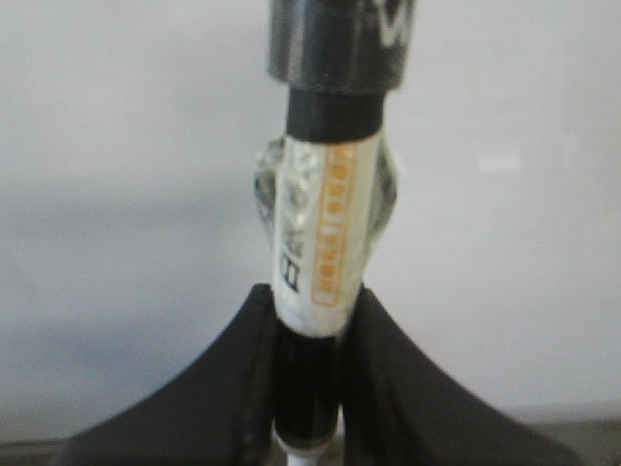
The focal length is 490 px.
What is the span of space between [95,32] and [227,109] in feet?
0.137

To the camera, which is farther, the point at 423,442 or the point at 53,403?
the point at 53,403

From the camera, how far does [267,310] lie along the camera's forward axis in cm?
10.5

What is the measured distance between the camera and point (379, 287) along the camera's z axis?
212 mm

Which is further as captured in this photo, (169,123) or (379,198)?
(169,123)

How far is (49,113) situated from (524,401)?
0.272m

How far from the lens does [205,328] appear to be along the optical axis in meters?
0.231

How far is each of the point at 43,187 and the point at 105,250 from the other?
1.34 inches

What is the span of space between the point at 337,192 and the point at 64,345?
0.206m

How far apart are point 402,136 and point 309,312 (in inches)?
3.39

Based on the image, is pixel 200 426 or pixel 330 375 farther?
pixel 330 375

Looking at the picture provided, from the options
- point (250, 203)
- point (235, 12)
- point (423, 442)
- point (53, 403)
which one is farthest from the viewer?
point (53, 403)

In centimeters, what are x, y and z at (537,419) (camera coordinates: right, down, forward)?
(13.4, 11.0, 29.6)

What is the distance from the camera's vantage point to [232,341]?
9.1 centimetres

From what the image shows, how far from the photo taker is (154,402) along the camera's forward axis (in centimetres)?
7.1

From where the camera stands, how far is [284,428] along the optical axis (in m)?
0.112

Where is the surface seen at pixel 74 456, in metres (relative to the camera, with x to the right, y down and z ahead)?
(-0.025, 0.024, 0.054)

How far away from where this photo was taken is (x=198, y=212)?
0.182 metres

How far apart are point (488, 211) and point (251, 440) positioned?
144 mm

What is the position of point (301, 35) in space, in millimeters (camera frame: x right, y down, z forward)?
(-1, -28, 67)

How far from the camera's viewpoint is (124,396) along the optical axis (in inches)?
10.71

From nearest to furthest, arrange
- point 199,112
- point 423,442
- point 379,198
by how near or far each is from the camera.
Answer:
1. point 423,442
2. point 379,198
3. point 199,112

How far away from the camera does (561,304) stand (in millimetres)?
220
